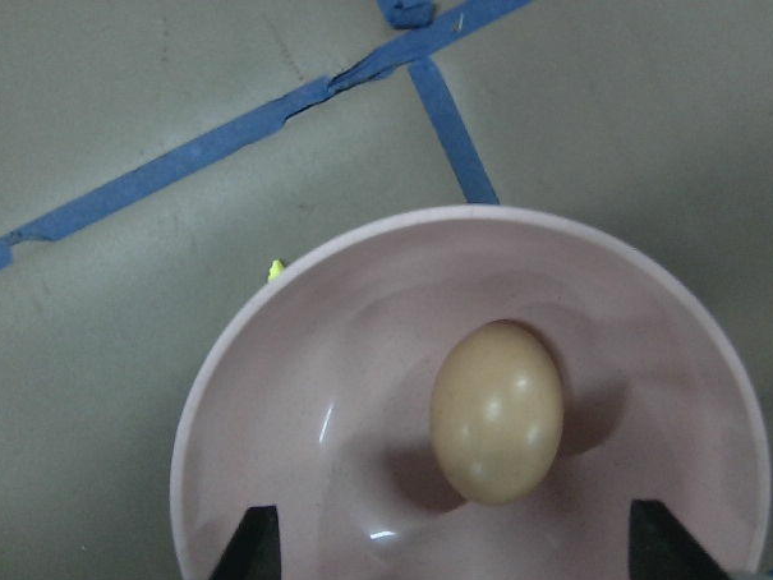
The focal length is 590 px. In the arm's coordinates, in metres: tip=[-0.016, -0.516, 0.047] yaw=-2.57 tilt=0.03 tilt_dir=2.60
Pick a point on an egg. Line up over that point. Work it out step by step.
Egg: at (497, 412)
Where the gripper would land: (443, 484)
Gap right in the picture ≈ 0.016 m
Gap up in the picture ≈ 0.024 m
Picture right, in the arm's axes = (cos(yaw), sin(yaw)) = (cos(-2.57), sin(-2.57)) = (-0.841, -0.541)
Picture up, in the arm's axes = (-sin(yaw), cos(yaw)) = (0.541, -0.841)
Move = gap right × picture right + gap up × picture up = 0.016 × (-0.841, -0.541) + 0.024 × (0.541, -0.841) = (0.000, -0.029) m
New position = tip + move = (-0.016, -0.516) + (0.000, -0.029) = (-0.016, -0.545) m
Length of the move = √(0.000² + (-0.029)²) = 0.029 m
Lined up already (within 0.02 m)? 0.029 ≥ 0.02, so no
